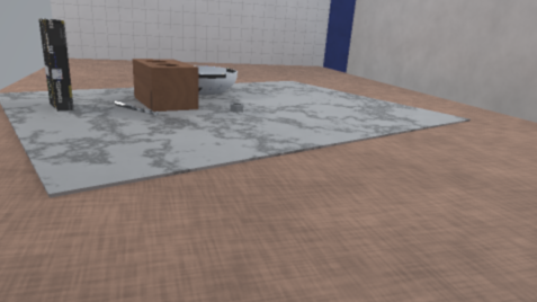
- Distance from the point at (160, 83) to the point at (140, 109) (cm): 3.7
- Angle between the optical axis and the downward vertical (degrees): 73
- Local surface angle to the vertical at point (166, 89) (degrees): 0
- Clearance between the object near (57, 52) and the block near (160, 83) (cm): 8.1
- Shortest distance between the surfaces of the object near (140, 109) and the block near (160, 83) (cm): 0.7
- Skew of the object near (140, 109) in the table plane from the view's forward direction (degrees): 57
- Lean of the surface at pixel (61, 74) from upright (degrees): 0
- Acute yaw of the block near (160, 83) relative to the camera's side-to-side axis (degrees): 60
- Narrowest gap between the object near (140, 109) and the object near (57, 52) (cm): 4.7
